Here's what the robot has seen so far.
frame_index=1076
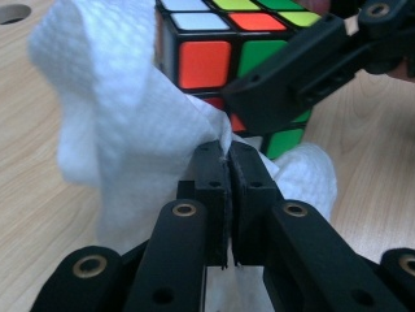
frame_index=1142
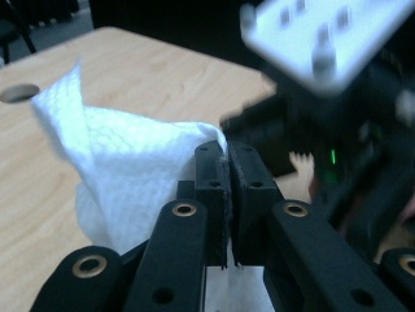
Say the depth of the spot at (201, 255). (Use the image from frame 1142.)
56 mm
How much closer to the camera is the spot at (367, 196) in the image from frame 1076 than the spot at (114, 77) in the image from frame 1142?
215 mm
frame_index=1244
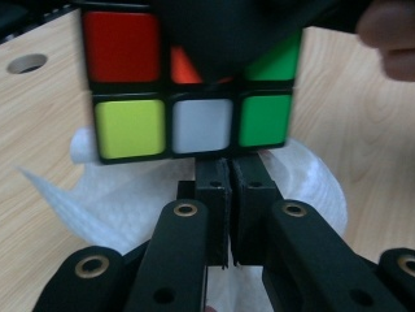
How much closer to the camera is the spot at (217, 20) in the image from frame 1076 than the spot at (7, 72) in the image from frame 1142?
309 mm
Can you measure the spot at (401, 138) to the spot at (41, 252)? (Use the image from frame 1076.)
263 mm
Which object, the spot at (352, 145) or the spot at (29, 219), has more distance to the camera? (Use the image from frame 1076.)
the spot at (352, 145)
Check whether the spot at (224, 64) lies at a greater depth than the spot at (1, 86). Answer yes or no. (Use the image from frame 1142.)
yes
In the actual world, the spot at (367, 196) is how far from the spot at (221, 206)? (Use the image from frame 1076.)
152 mm
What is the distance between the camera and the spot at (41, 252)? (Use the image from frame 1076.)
157 mm
